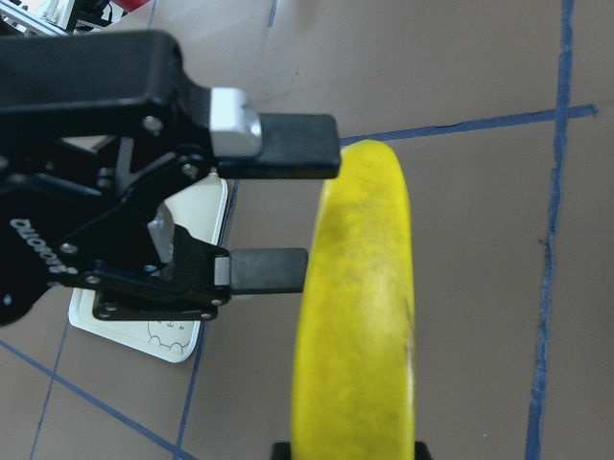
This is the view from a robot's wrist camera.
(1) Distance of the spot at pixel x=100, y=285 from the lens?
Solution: 18.4 cm.
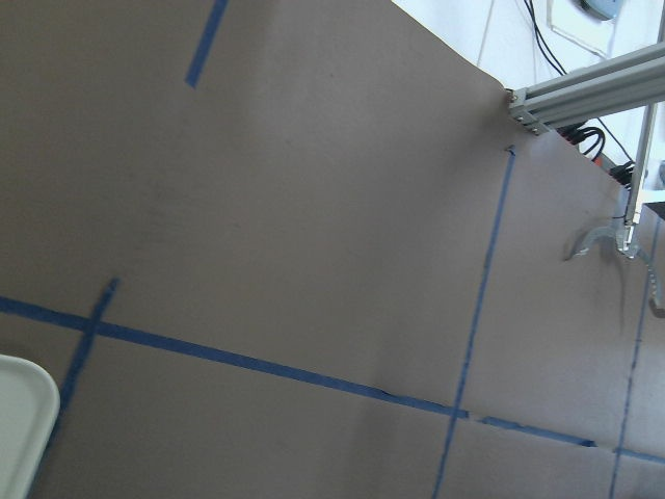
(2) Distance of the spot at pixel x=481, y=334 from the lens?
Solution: 58.3 cm.
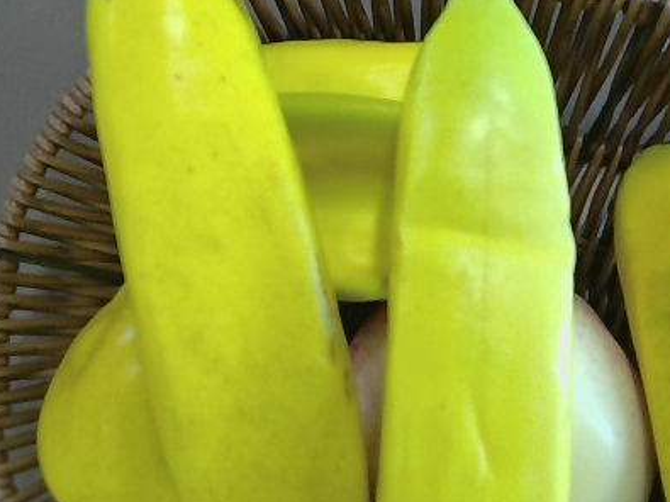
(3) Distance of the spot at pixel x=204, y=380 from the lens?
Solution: 14.4 cm.
